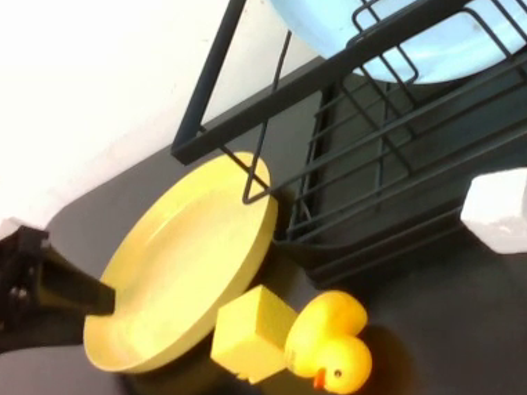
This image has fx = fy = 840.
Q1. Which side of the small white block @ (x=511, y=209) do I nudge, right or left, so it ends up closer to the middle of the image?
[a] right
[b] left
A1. [a]

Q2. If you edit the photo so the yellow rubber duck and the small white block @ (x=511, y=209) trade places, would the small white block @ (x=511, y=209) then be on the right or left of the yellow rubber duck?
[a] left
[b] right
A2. [a]

